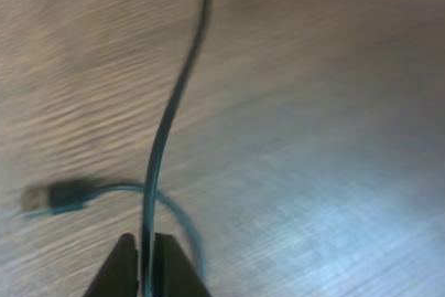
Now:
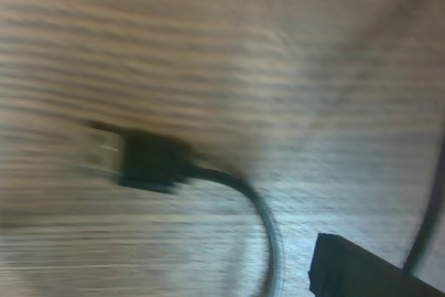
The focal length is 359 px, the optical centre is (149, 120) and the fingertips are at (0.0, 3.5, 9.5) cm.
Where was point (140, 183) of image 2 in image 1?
[62, 208]
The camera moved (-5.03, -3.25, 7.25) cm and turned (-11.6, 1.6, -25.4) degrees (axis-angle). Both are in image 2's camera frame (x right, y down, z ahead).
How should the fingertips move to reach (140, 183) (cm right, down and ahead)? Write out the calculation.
In image 1: (62, 208)
Lens distortion: small
Without the rotation = (62, 208) rotated by (11.6, -1.6, 25.4) degrees = (40, 89)
Disparity in x = 40 - 140 = -100 px
Pixels from centre = 40 - 149 = -109 px
Depth = (focal length · move right - pixels from centre · move ahead) / disparity = (359 · (-5.03) - (-109) · 7.25) / (-100) = (-1805.77 - (-790.25)) / (-100) = -1015.52 / (-100) = 10.2 cm
Right of the camera = (x - centre x) · depth / focal length = (140 - 149) · 10.2 / 359 = -0.3 cm
Down from the camera = (y - centre y) · depth / focal length = (183 - 120) · 10.2 / 359 = 1.8 cm
Offset = (right, down, depth) - fingertips = (-0.3, 1.8, 10.2) - (0.0, 3.5, 9.5) = (-0.3, -1.7, 0.7) cm
Would the fingertips close on that exact spot? maybe
